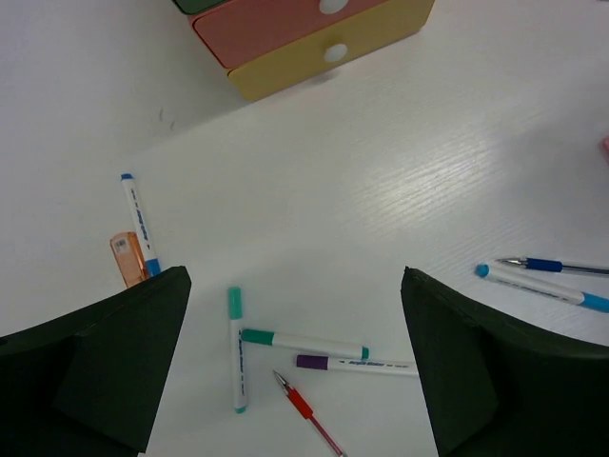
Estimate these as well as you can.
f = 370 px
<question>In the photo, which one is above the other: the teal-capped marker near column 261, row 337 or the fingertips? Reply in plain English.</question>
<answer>The fingertips appear above the teal-capped marker near column 261, row 337 in the photo.</answer>
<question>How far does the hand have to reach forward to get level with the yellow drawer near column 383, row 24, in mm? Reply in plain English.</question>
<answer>Counting only the direction the gripper points, the yellow drawer near column 383, row 24 is ahead of the jaw tips by 255 millimetres.</answer>
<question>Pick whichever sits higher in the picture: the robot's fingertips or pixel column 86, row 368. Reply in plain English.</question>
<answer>In the picture, the robot's fingertips appear higher than pixel column 86, row 368.</answer>
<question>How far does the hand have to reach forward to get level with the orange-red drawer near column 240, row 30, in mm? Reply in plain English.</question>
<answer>Counting only the direction the gripper points, the orange-red drawer near column 240, row 30 is ahead of the jaw tips by 186 millimetres.</answer>
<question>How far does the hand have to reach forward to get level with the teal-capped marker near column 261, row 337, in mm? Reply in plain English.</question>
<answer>Counting only the direction the gripper points, the teal-capped marker near column 261, row 337 is ahead of the jaw tips by 72 millimetres.</answer>
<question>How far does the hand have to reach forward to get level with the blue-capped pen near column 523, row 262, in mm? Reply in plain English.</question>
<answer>Counting only the direction the gripper points, the blue-capped pen near column 523, row 262 is ahead of the jaw tips by 112 millimetres.</answer>
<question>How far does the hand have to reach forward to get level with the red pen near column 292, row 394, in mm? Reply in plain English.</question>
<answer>Counting only the direction the gripper points, the red pen near column 292, row 394 is ahead of the jaw tips by 27 millimetres.</answer>
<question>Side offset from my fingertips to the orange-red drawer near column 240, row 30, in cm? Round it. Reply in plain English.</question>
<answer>The left/right gap between the gripper fingers and the orange-red drawer near column 240, row 30 measures 4 centimetres left.</answer>
